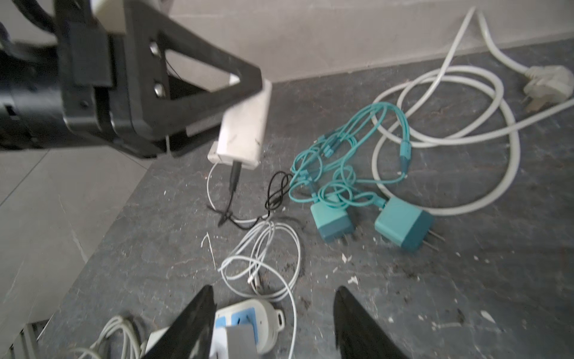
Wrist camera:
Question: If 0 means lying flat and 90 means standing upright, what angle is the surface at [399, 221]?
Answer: 0°

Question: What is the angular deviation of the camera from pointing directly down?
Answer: 39°

